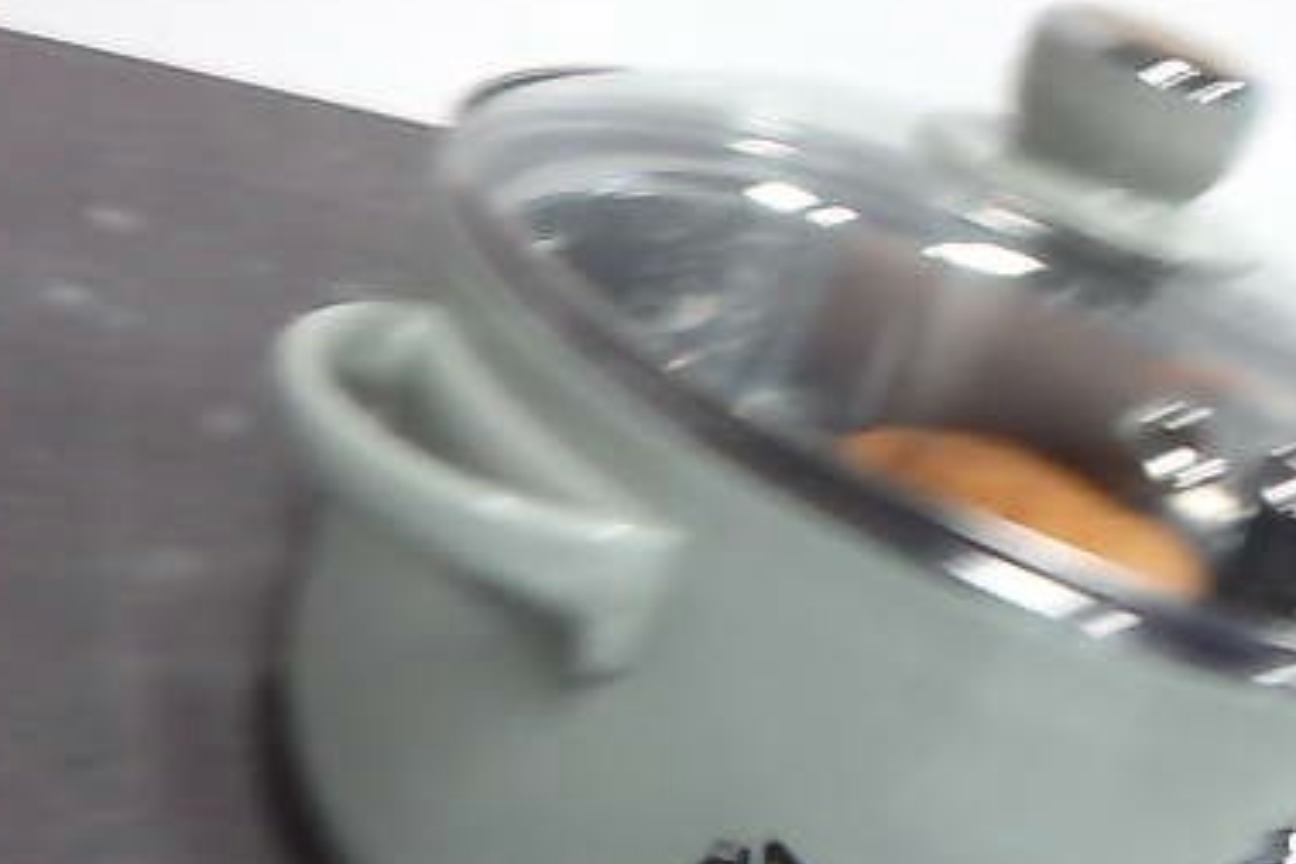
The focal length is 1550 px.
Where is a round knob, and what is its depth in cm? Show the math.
Location: (1129, 108)
Edges: (1024, 67), (1239, 147)
Size in the image = √((1239 − 1024)² + (147 − 67)²) = 229 px
Real size ≈ 4.0 cm
Distance from the camera = focal length × real size ÷ size in the image = 1550 × 4.0 ÷ 229 = 27.1 cm
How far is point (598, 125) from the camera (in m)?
0.327
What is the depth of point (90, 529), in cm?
38.2
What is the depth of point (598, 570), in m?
0.221
